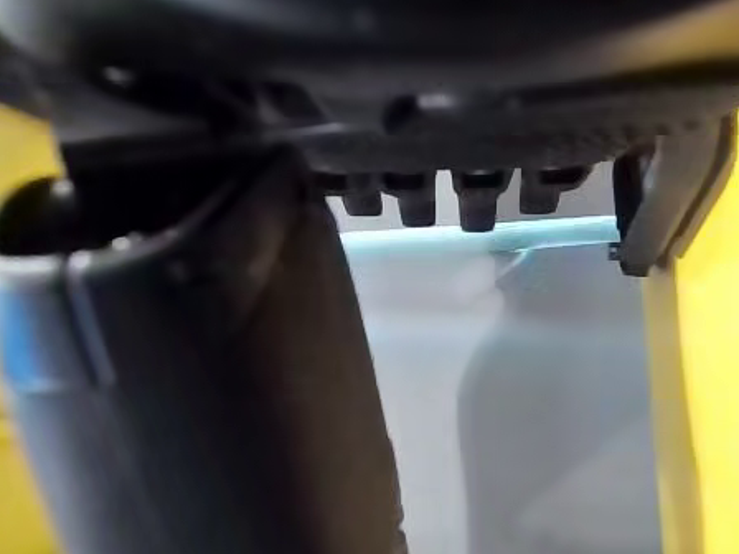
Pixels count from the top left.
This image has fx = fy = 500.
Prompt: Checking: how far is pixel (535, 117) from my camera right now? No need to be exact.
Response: 10 centimeters

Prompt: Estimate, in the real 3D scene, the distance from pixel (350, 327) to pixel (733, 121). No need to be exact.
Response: 8 centimeters

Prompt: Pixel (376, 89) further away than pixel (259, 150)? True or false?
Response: true

